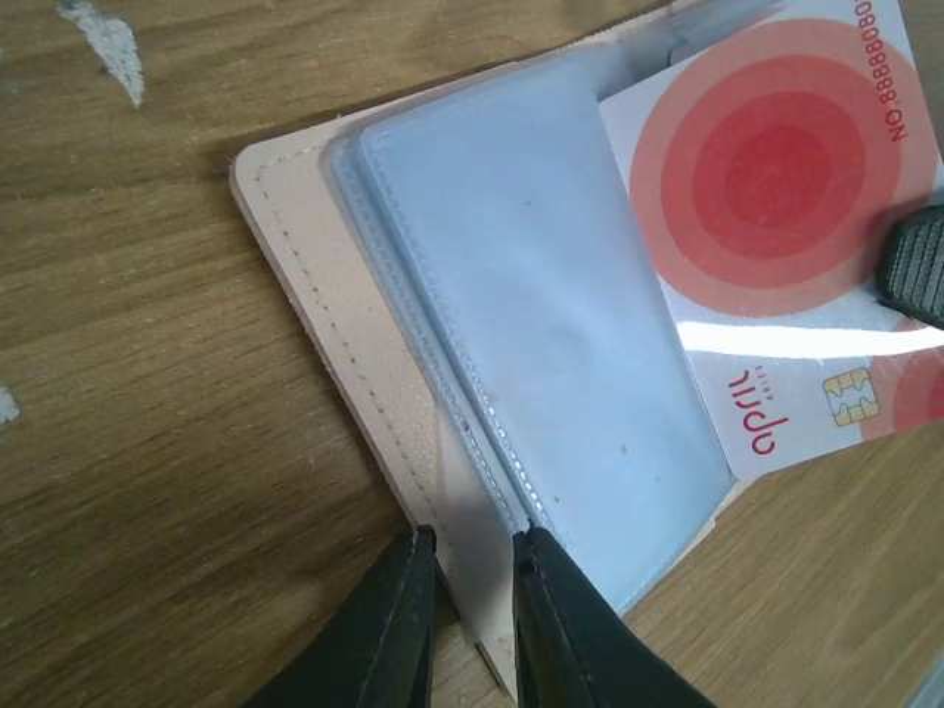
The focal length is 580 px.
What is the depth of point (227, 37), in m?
0.088
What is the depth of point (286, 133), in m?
0.091
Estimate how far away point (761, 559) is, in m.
0.138
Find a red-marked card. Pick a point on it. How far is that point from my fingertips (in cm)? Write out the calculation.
Where the fingertips would meet: at (474, 567), depth ≈ 9.5 cm
Red-marked card: at (772, 155), depth ≈ 10.6 cm
Forward = object depth - fingertip depth = 10.6 - 9.5 = 1.1 cm
Right of the fingertips ≈ 5.5 cm
Down from the fingertips ≈ -7.2 cm
Total distance = √(forward² + right² + down²) = √(1.1² + 5.5² + (-7.2)²) = 9.1 cm
